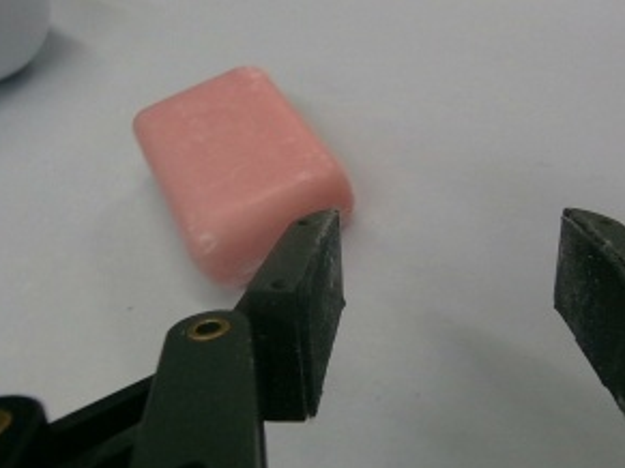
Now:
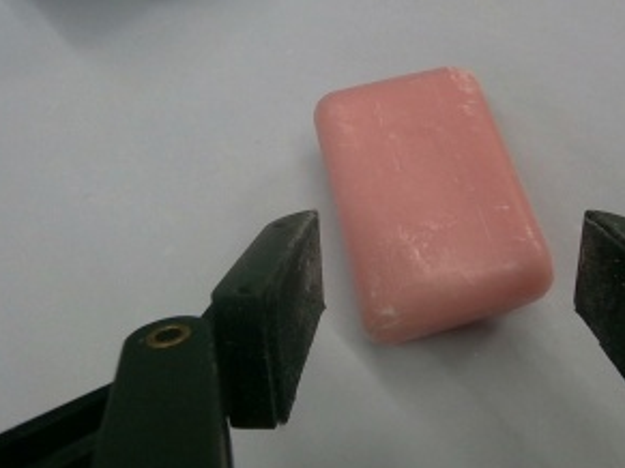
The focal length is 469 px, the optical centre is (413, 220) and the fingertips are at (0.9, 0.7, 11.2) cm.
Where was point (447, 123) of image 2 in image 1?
[238, 100]
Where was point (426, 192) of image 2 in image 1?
[225, 149]
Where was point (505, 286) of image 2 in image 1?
[303, 193]
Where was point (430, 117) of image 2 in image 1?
[224, 100]
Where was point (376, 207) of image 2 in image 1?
[186, 170]
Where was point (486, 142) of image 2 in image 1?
[271, 104]
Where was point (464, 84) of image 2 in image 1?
[250, 73]
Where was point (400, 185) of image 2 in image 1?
[204, 151]
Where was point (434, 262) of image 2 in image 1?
[238, 193]
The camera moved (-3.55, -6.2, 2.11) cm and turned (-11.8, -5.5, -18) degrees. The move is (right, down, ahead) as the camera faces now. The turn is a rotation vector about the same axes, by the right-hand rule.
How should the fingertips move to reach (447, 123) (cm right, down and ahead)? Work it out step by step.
Same point in image 1: (238, 100)
Lens distortion: small
Corrected for the turn = (238, 100) rotated by (11.8, 5.5, 18) degrees = (337, -50)
Parallax in y = -50 - 123 = -173 px
Pixels from centre = -50 - 220 = -270 px
Depth = (focal length × move down - pixels from centre × move ahead) / parallax = (469 × (-6.2) - (-270) × 2.11) / (-173) = (-2907.8 - (-569.7)) / (-173) = -2338.1 / (-173) = 13.5 cm
Right of the camera = (x - centre x) × depth / focal length = (447 - 413) × 13.5 / 469 = 1.0 cm
Down from the camera = (y - centre y) × depth / focal length = (123 - 220) × 13.5 / 469 = -2.8 cm
From the fingertips = (right, down, depth) - fingertips = (1.0, -2.8, 13.5) - (0.9, 0.7, 11.2) = (0.1, -3.5, 2.3) cm
Is that point where the fingertips would close? no
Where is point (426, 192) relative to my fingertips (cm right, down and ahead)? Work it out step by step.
Same point in image 1: (225, 149)
Lens distortion: small
Corrected for the turn = (225, 149) rotated by (11.8, 5.5, 18) degrees = (312, 0)
Parallax in y = 0 - 192 = -192 px
Pixels from centre = 0 - 220 = -220 px
Depth = (focal length × move down - pixels from centre × move ahead) / parallax = (469 × (-6.2) - (-220) × 2.11) / (-192) = (-2907.8 - (-464.2)) / (-192) = -2443.6 / (-192) = 12.7 cm
Right of the camera = (x - centre x) × depth / focal length = (426 - 413) × 12.7 / 469 = 0.4 cm
Down from the camera = (y - centre y) × depth / focal length = (192 - 220) × 12.7 / 469 = -0.8 cm
From the fingertips = (right, down, depth) - fingertips = (0.4, -0.8, 12.7) - (0.9, 0.7, 11.2) = (-0.5, -1.5, 1.5) cm
Is that point where the fingertips would close? no
